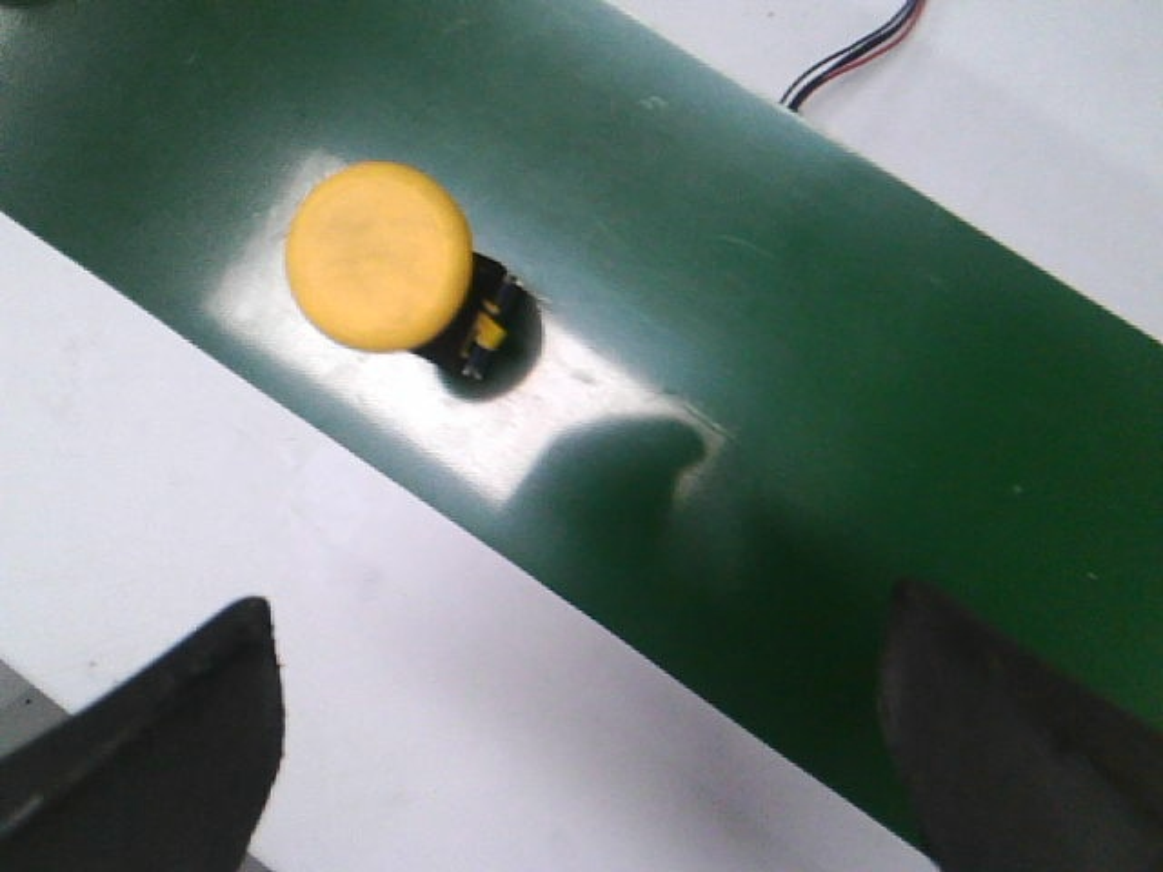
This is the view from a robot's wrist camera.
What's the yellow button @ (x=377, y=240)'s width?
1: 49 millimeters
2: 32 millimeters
2
